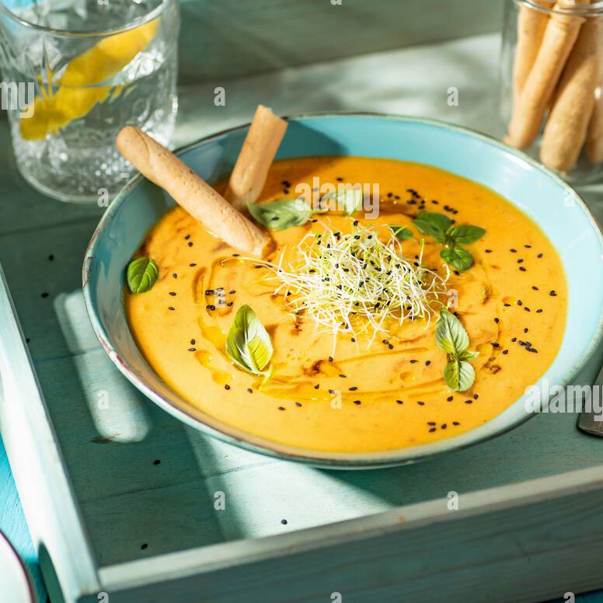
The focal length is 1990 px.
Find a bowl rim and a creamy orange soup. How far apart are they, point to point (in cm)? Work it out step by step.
Bowl rim: pixel (337, 456), depth ≈ 77.9 cm
Creamy orange soup: pixel (353, 361), depth ≈ 82.8 cm
Offset across the image ≈ 3.5 cm
Depth offset = 82.8 - 77.9 = 4.9 cm
Distance = √(offset across the image² + depth offset²) = √(3.5² + 4.9²) = 6.0 cm
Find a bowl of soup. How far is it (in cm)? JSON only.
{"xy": [355, 291], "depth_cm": 83.8}
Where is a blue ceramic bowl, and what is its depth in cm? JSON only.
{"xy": [381, 144], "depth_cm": 93.0}
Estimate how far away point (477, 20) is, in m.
1.048
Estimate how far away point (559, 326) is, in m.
0.845
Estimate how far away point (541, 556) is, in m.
0.798
